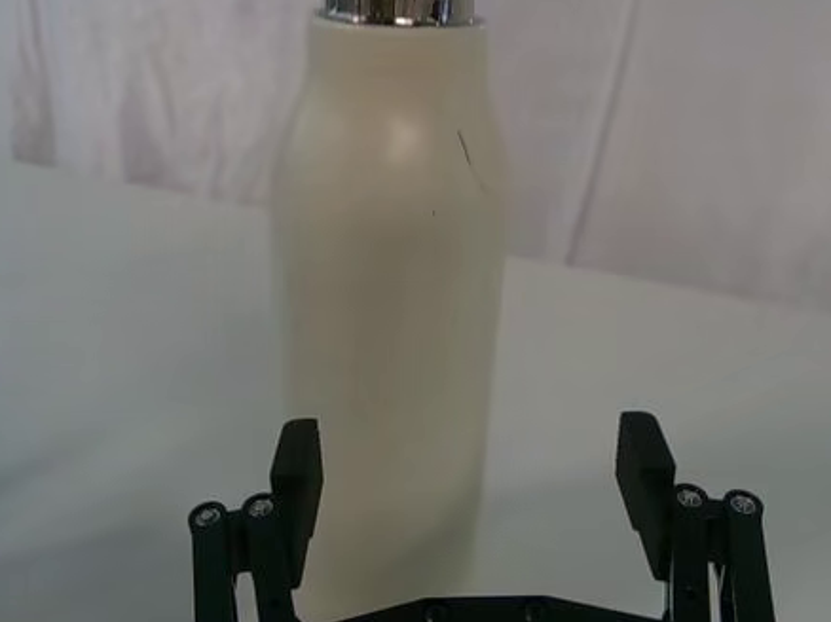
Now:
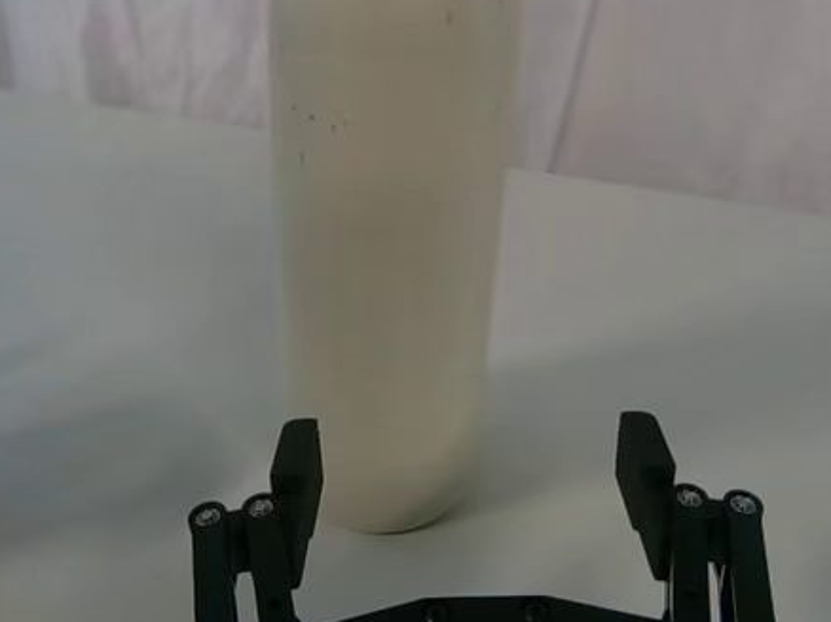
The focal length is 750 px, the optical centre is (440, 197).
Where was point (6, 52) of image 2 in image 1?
[47, 127]
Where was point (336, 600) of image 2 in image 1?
out of view
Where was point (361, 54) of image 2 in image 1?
[352, 242]
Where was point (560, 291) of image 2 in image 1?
[569, 400]
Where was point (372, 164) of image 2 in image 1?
[363, 339]
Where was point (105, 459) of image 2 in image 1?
[110, 580]
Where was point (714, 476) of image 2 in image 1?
out of view
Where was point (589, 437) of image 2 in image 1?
[588, 569]
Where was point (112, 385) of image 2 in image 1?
[123, 497]
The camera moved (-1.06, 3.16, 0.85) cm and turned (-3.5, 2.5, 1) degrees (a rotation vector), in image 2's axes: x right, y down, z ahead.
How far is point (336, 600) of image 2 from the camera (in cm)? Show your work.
Match in image 1: out of view, so can't triangulate
Estimated depth ≈ 21.2 cm
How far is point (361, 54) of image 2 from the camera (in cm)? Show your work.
Match in image 1: (352, 242)
Lens distortion: small
With the camera's turn undone = (352, 242) rotated by (3.5, -2.5, -1) degrees = (319, 198)
Parallax in y = 198 − 54 = 144 px
Pixels from centre = 198 − 197 = 1 px
Depth = (focal length × move down − pixels from centre × move ahead) / parallax = (750 × 3.16 − 1 × 0.85) / 144 = (2370 − 0.85) / 144 = 2369.15 / 144 = 16.5 cm
